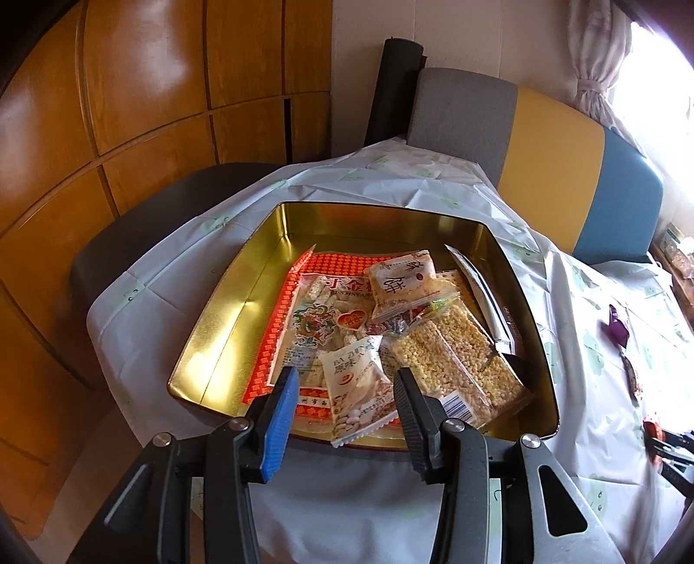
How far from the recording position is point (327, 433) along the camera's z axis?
0.173 m

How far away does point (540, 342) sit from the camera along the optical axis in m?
0.175

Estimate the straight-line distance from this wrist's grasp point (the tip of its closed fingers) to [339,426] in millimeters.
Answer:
34

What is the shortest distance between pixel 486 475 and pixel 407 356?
0.143 meters

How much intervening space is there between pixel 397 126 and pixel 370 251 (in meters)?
0.898

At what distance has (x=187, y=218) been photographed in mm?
424

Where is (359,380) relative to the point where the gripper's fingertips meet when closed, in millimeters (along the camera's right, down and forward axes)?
(9, 12, 23)

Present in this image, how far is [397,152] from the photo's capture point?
713 millimetres

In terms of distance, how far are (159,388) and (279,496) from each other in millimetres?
149

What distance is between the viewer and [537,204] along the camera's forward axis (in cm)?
73.2

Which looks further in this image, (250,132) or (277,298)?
(250,132)

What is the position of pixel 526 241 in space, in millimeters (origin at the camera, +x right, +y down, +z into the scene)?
(315, -104, 373)

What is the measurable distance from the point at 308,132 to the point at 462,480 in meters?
1.359

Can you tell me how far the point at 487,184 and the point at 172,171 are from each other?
0.944 metres

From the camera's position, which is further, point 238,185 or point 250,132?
point 250,132

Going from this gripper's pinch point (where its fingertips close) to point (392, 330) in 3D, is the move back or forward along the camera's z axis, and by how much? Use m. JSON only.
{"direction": "forward", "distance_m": 0.081}

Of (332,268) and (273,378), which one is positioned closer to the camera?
(273,378)

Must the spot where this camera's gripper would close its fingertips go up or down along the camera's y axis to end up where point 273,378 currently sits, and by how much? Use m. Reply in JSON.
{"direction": "down", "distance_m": 0.027}

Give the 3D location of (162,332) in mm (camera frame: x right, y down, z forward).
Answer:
(-200, 33, 242)

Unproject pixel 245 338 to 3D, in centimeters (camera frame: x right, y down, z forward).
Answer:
(-9.5, 3.5, 24.2)

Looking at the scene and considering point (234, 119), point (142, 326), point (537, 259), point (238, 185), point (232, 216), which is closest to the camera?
point (142, 326)

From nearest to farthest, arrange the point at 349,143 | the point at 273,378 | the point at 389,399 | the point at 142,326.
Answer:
the point at 389,399, the point at 273,378, the point at 142,326, the point at 349,143

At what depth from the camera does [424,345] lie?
0.196 m

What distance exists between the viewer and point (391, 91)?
824mm

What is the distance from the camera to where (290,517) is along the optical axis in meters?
0.137

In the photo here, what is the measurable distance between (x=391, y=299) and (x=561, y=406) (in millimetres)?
211

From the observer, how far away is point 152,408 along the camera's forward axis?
184 mm
